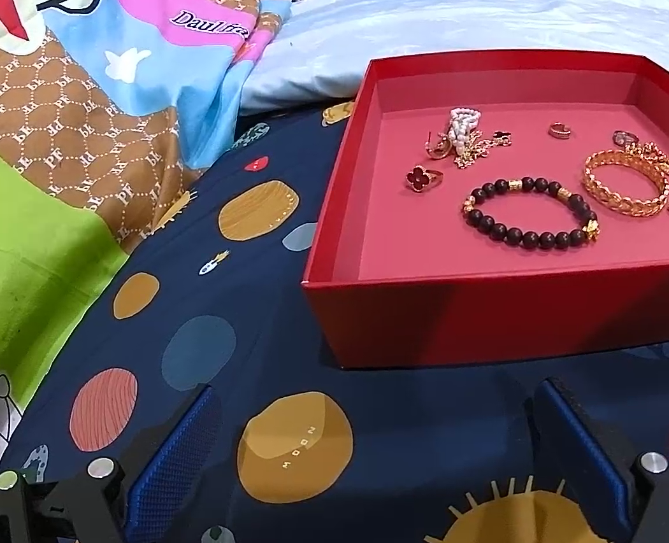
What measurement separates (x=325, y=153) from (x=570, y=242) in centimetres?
18.3

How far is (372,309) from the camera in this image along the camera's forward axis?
0.118 metres

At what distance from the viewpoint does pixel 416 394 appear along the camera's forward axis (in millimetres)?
135

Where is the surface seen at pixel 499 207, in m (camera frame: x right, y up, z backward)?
(0.086, 0.034, -0.192)

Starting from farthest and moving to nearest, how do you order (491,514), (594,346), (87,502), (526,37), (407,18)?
(407,18), (526,37), (594,346), (491,514), (87,502)

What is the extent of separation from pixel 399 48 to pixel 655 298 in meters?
0.324

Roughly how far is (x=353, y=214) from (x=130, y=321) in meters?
0.141

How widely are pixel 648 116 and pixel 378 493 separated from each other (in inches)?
13.22

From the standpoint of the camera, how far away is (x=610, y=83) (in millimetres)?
238

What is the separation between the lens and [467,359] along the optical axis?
0.135 meters

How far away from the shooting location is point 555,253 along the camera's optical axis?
0.161 meters

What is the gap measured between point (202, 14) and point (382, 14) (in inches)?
9.88

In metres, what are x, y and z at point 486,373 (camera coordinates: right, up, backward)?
(0.055, -0.038, -0.132)

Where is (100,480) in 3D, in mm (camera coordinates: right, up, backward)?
(-51, -43, -63)

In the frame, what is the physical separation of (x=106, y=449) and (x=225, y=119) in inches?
11.91

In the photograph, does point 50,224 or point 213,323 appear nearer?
point 213,323

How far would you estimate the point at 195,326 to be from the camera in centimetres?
18.8

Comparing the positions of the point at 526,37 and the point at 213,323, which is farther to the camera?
the point at 526,37

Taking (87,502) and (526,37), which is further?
(526,37)

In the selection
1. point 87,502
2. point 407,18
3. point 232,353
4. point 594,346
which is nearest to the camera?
point 87,502

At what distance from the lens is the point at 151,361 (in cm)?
17.9

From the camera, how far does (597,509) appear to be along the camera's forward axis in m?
0.058

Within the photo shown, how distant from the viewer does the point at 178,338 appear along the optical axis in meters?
0.185
